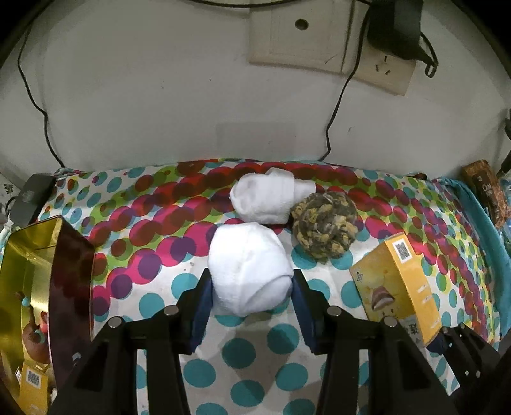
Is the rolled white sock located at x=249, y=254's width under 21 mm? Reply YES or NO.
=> NO.
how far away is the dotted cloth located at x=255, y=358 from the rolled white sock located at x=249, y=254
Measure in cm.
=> ~8.1 cm.
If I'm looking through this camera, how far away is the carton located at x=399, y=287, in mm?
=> ~99 mm.
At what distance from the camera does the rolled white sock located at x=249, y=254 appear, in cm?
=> ~11.2 cm.
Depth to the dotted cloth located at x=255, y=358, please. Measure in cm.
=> ~11.7 cm.
